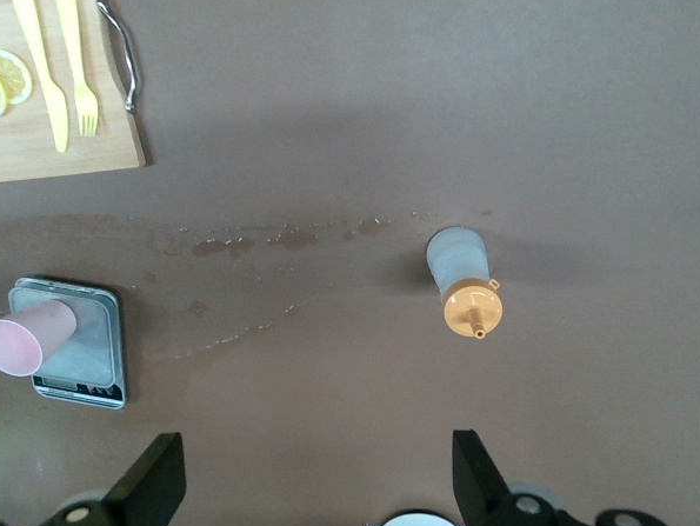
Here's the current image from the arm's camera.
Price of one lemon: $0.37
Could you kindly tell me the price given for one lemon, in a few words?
$0.37 per lemon
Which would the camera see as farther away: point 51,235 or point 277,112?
Point 51,235 is the more distant one.
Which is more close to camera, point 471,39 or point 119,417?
It's point 471,39.
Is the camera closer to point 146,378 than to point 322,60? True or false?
false
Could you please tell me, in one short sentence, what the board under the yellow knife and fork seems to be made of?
The board seems to be made of wood.
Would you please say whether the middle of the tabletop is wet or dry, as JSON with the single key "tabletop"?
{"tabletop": "wet"}
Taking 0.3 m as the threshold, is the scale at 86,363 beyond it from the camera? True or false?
true
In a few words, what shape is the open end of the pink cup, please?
Round, like a circle
